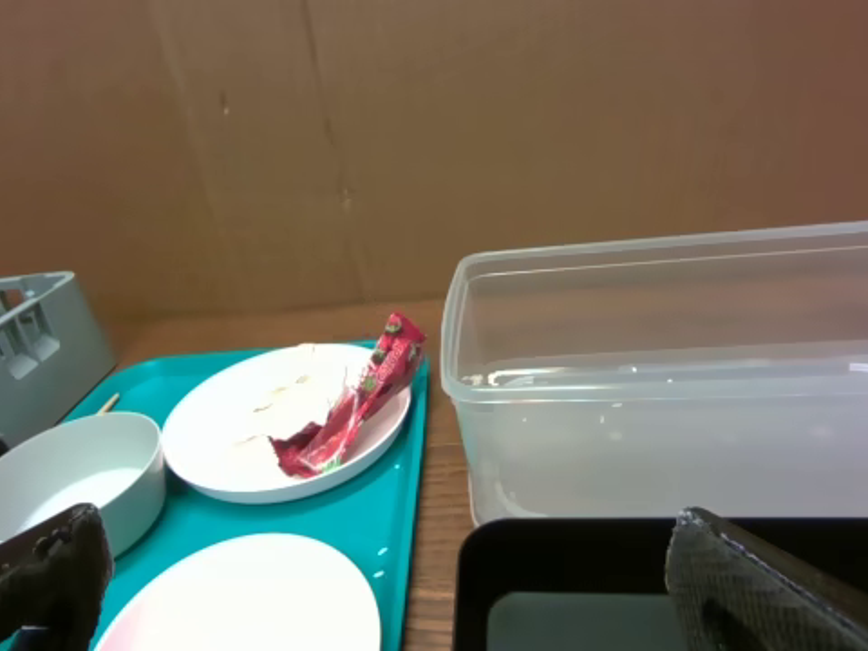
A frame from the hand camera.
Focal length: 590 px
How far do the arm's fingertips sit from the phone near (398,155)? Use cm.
phone not found
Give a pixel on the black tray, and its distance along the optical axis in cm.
(572,588), 28.7cm
